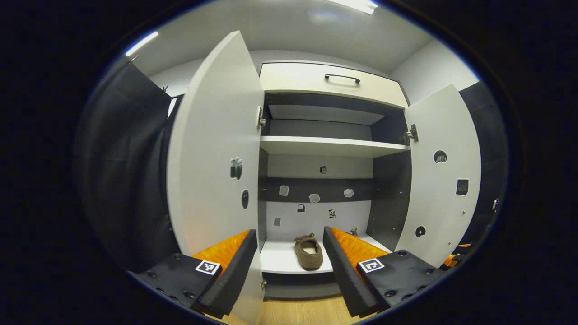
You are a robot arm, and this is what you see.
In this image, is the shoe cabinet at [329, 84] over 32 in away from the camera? No
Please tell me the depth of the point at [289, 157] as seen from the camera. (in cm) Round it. 63 cm
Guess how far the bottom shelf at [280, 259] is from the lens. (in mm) 433 mm
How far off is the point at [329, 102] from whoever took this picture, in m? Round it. 0.42 m
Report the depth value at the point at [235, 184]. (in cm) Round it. 23 cm
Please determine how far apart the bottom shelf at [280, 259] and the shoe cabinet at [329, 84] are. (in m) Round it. 0.71 m
